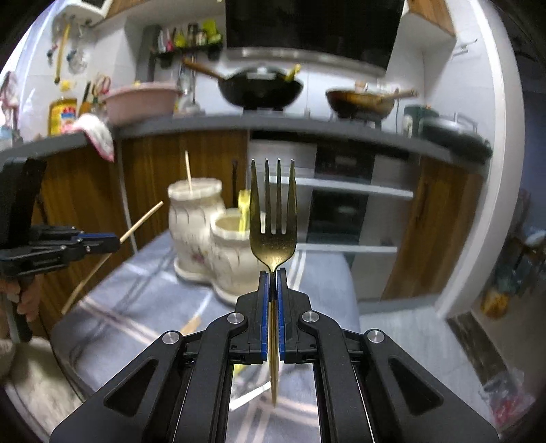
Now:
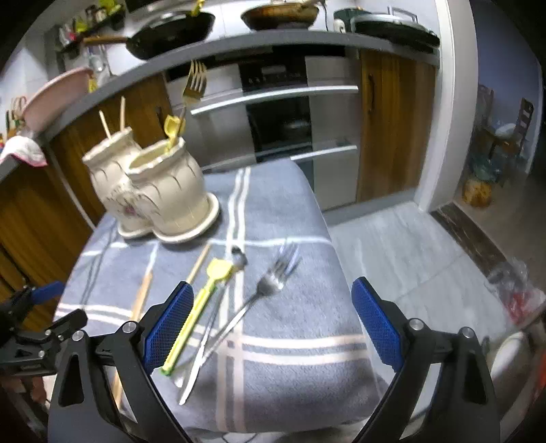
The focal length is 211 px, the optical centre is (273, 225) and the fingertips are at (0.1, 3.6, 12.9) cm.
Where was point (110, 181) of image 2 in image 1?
[191, 225]
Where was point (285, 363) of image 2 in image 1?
[304, 422]
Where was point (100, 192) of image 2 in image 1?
[175, 228]
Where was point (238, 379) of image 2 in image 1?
[262, 427]
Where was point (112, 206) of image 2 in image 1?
[181, 246]
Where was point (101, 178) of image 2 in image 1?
[183, 219]
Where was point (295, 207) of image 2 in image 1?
[339, 302]
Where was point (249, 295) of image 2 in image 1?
[287, 365]
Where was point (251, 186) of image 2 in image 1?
[305, 271]
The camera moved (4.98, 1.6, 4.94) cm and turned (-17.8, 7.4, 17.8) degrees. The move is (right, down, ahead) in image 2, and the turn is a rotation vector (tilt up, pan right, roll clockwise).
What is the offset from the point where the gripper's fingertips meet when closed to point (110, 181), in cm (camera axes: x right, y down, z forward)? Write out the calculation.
Same point in image 1: (191, 225)
Lens distortion: too large to triangulate
Depth ≈ 20.1 cm
Right of the camera ≈ -20.4 cm
Down from the camera ≈ -5.5 cm
From the fingertips = (right, down, depth) − fingertips = (-20.4, -5.5, 20.1) − (0.1, 3.6, 12.9) = (-20.5, -9.1, 7.2) cm
Is that point where the fingertips would close? no
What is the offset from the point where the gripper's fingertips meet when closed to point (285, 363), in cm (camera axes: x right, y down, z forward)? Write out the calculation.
Same point in image 1: (304, 422)
Lens distortion: too large to triangulate
Depth ≈ 14.3 cm
Right of the camera ≈ 1.0 cm
Down from the camera ≈ 11.1 cm
From the fingertips = (right, down, depth) − fingertips = (1.0, 11.1, 14.3) − (0.1, 3.6, 12.9) = (0.9, 7.5, 1.4) cm
Is that point where the fingertips would close? no
